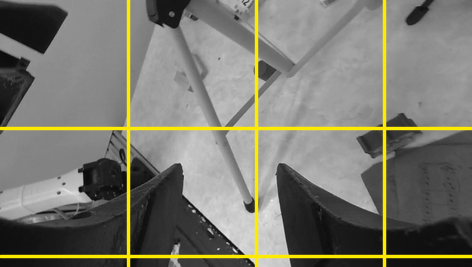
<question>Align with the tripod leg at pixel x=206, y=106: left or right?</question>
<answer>Left</answer>
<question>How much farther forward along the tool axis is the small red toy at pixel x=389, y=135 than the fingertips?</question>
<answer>6.7 centimeters</answer>
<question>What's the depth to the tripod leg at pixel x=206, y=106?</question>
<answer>25.8 centimeters</answer>
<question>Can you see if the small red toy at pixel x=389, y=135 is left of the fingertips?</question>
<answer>No</answer>
